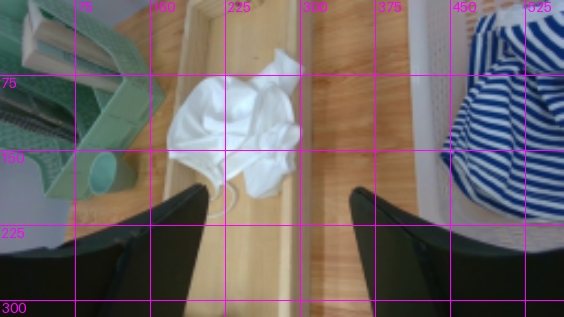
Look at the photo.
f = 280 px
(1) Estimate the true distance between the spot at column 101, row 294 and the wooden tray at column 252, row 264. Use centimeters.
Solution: I'd say 35.3cm.
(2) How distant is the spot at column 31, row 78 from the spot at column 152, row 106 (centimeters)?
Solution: I'd say 26.0cm.
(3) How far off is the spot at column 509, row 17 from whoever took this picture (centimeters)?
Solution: 23.5cm.
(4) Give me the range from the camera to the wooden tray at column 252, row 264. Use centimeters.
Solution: Somewhere near 39.7cm.
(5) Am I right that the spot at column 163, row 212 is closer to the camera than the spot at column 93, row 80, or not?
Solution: yes
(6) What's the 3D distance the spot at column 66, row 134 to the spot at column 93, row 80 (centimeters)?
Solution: It's about 12.7cm.
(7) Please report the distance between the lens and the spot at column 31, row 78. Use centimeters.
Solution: Its depth is about 58.7cm.
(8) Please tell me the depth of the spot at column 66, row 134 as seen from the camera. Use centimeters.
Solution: It's about 58.3cm away.
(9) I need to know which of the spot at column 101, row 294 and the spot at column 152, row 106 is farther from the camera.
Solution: I'd go with the spot at column 152, row 106.
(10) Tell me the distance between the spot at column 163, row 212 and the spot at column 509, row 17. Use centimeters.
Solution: ~30.2cm
